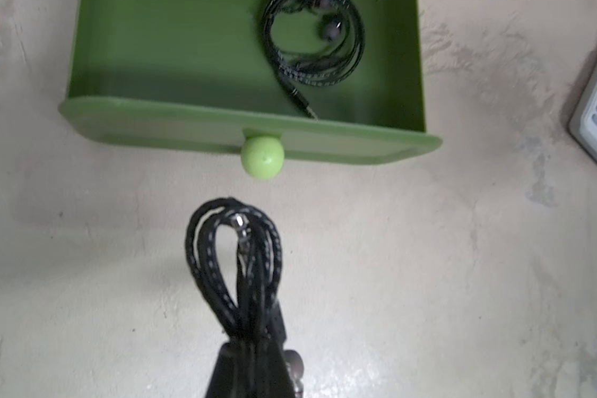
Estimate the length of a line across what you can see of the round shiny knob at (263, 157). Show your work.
Actual size ≈ 2.3 cm
Endpoints: (241, 157), (285, 157)
Apparent size = 285 - 241 = 44 px
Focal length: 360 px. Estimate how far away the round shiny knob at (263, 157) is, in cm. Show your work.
Depth = focal length · actual size / apparent size = 360 · 2.3 / 44 = 18.8 cm
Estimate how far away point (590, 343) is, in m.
0.273
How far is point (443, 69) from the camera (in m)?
0.285
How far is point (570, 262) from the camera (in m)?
0.283
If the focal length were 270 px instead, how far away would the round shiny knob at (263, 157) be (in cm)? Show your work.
Depth = focal length · actual size / apparent size = 270 · 2.3 / 44 = 14.1 cm
